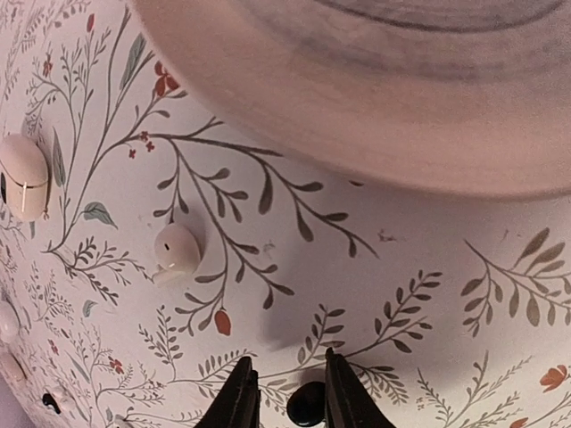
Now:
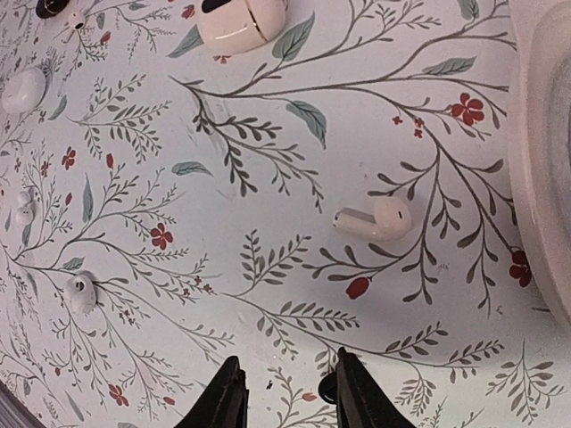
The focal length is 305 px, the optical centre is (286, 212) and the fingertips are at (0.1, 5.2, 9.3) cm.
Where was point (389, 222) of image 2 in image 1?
[166, 260]
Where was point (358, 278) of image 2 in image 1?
[215, 315]
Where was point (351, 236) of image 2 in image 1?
[181, 283]
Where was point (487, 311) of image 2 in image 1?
[369, 251]
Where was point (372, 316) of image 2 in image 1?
[256, 339]
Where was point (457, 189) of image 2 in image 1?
[212, 158]
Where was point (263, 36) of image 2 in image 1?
[39, 184]
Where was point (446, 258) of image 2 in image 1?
[262, 236]
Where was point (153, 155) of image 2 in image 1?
[72, 313]
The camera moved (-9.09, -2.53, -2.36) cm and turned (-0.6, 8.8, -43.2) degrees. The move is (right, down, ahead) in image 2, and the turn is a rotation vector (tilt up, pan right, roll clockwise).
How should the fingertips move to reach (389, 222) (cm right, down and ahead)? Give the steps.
Match in image 1: (166, 260)
Lens distortion: small
With the camera's turn undone = (166, 260) rotated by (0.6, -8.8, 43.2) degrees = (113, 140)
Disparity in x = 113 - 389 = -276 px
Pixels from centre = 113 - 286 = -173 px
Depth = (focal length * move right - pixels from centre * move ahead) / disparity = (305 * (-9.09) - (-173) * (-2.36)) / (-276) = (-2772.45 - 408.28) / (-276) = -3180.73 / (-276) = 11.5 cm
Right of the camera = (x - centre x) * depth / focal length = (389 - 286) * 11.5 / 305 = 3.9 cm
Down from the camera = (y - centre y) * depth / focal length = (222 - 212) * 11.5 / 305 = 0.4 cm
From the fingertips = (right, down, depth) - fingertips = (3.9, 0.4, 11.5) - (0.1, 5.2, 9.3) = (3.8, -4.8, 2.2) cm
Between the fingers? no
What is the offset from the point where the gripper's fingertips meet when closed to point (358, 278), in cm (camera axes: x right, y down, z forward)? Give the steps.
Match in image 1: (215, 315)
Lens distortion: small
With the camera's turn undone = (215, 315) rotated by (0.6, -8.8, 43.2) degrees = (113, 220)
Disparity in x = 113 - 358 = -245 px
Pixels from centre = 113 - 286 = -173 px
Depth = (focal length * move right - pixels from centre * move ahead) / disparity = (305 * (-9.09) - (-173) * (-2.36)) / (-245) = (-2772.45 - 408.28) / (-245) = -3180.73 / (-245) = 13.0 cm
Right of the camera ~ 3.2 cm
Down from the camera ~ 2.9 cm
From the fingertips = (right, down, depth) - fingertips = (3.2, 2.9, 13.0) - (0.1, 5.2, 9.3) = (3.1, -2.3, 3.7) cm
Between the fingers? no
